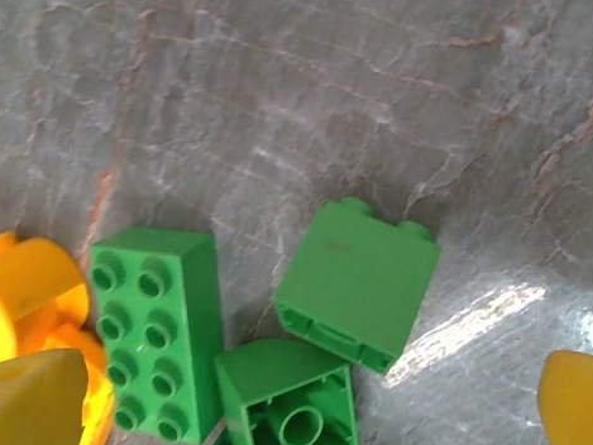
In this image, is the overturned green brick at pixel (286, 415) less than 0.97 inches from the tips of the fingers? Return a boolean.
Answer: False
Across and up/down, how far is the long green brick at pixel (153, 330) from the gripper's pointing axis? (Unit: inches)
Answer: left: 1.9; down: 1.1
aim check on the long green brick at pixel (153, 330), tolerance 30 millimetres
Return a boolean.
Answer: False
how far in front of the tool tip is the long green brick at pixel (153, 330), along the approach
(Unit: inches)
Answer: 1.7
